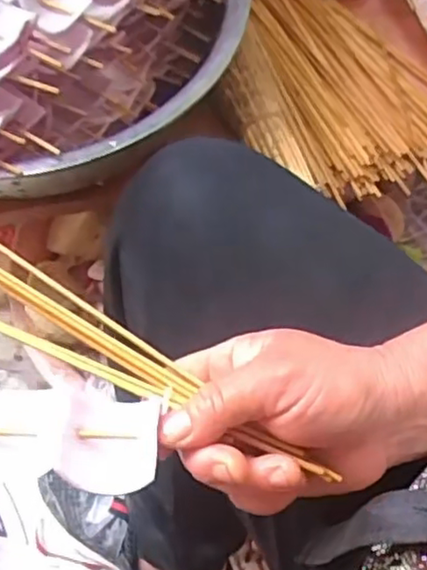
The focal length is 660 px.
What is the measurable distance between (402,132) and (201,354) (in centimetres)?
40.2

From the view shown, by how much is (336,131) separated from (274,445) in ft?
1.313

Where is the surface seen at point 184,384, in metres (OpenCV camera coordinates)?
(-0.014, 0.049, 0.310)

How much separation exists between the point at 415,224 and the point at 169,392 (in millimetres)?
716

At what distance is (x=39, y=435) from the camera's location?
281 mm

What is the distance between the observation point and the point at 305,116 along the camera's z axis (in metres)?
0.626

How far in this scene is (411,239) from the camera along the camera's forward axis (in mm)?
942

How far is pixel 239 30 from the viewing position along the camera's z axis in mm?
541

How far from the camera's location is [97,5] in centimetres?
52.1

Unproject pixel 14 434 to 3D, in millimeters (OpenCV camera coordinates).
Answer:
(-87, 66, 280)

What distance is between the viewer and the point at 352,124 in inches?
24.82

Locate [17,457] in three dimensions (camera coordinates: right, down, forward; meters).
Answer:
(-0.084, 0.075, 0.274)

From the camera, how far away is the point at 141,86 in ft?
1.923

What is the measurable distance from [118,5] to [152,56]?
0.170 ft

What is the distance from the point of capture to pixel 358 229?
0.387 m

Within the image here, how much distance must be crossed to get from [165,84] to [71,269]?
200 millimetres

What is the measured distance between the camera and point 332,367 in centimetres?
29.2

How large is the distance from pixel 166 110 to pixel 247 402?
0.874 feet
